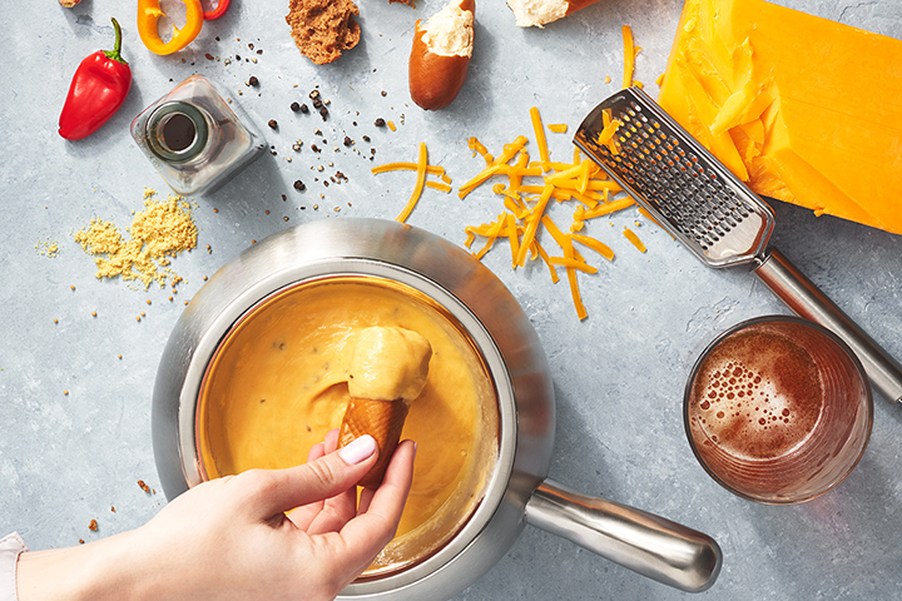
Prompt: Quick check: width of the glass spice jar at pixel (197, 137)?
A: 31 mm
B: 53 mm
Response: B: 53 mm

Prompt: I'm wondering whether the powder pile at pixel (143, 242) is less wide than 70 mm.
A: No
B: Yes
Response: B: Yes

Prompt: How wide is the glass of beer at pixel (778, 411) where the fingers would close on it?
A: 22 mm
B: 85 mm
C: 43 mm
Response: B: 85 mm

